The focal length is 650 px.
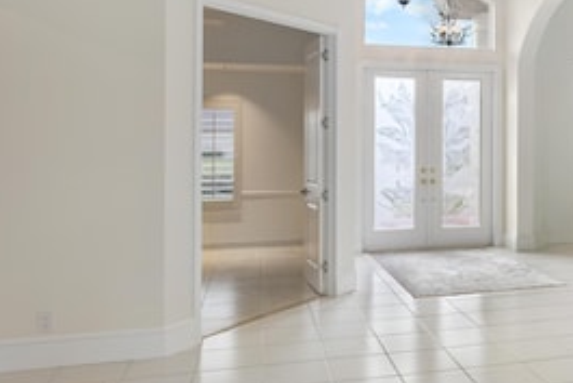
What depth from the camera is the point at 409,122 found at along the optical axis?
8182 millimetres

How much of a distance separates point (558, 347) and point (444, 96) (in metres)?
4.81

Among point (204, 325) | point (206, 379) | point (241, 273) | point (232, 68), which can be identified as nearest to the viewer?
point (206, 379)

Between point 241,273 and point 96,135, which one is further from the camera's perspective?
point 241,273

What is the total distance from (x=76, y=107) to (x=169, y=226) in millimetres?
864

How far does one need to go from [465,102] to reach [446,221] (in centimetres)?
156

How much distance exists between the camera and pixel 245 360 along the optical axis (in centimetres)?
416

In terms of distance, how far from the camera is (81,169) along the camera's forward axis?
4.26m

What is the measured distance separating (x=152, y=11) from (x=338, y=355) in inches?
93.3

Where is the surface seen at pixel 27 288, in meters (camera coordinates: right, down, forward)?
(-1.44, 0.57, 4.29)

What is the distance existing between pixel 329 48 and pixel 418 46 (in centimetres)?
288

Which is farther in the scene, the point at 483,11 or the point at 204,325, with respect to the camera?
the point at 483,11

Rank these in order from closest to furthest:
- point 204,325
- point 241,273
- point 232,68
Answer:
1. point 204,325
2. point 241,273
3. point 232,68

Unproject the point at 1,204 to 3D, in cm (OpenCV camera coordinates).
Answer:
(-155, 8, 424)

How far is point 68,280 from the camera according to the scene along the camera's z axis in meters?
4.29

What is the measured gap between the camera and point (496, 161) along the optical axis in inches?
322

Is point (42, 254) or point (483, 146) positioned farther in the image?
point (483, 146)

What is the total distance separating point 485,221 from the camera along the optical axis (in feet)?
27.2

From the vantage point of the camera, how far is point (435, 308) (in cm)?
522

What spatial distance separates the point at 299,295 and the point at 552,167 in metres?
4.28

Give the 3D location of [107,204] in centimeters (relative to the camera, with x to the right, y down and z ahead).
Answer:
(-101, 8, 429)

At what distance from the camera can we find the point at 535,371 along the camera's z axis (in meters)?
3.54

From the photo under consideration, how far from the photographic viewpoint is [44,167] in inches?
167
